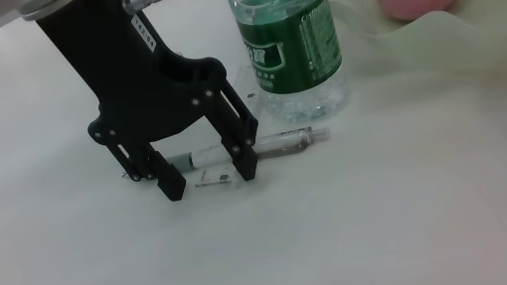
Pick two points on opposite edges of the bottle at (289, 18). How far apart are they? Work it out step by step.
Real size ≈ 5.6 cm
Edges: (240, 30), (329, 9)
Apparent size = √((329 − 240)² + (30 − 9)²) = 91 px
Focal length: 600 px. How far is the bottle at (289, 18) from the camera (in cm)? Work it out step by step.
Depth = focal length × real size / apparent size = 600 × 5.6 / 91 = 36.9 cm
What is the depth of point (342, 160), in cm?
37.8
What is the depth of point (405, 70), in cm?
42.6
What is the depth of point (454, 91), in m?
0.391
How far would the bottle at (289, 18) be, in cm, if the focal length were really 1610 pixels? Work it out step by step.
Depth = focal length × real size / apparent size = 1610 × 5.6 / 91 = 99.1 cm
